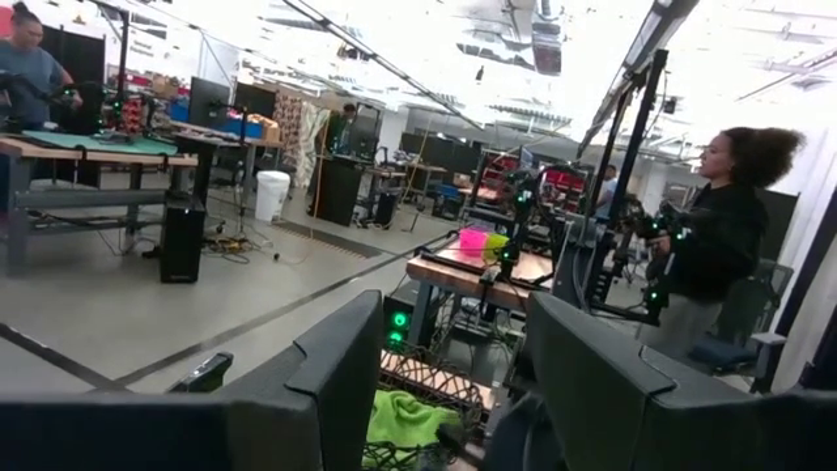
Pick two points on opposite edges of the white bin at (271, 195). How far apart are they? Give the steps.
Real size ≈ 39.0 cm
Edges: (256, 196), (287, 197)
Apparent size = √((287 - 256)² + (197 - 196)²) = 31 px
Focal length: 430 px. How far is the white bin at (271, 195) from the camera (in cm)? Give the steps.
Depth = focal length × real size / apparent size = 430 × 39.0 / 31 = 541.0 cm
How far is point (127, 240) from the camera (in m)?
3.579
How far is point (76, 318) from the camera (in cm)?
246.1
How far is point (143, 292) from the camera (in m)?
2.959
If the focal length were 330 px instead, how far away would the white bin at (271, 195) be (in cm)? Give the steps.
Depth = focal length × real size / apparent size = 330 × 39.0 / 31 = 415.2 cm
